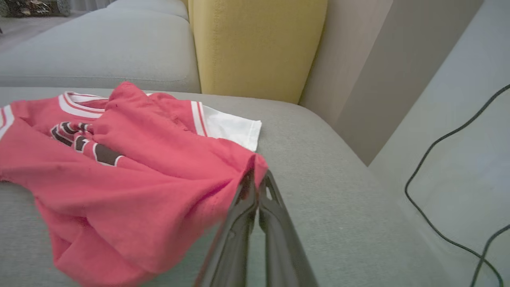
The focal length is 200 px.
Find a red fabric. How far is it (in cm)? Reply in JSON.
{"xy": [131, 168], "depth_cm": 15.3}
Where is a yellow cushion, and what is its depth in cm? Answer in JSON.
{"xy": [255, 44], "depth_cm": 48.4}
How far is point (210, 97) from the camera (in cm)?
44.9
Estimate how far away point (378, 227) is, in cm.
24.6
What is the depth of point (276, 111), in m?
0.453
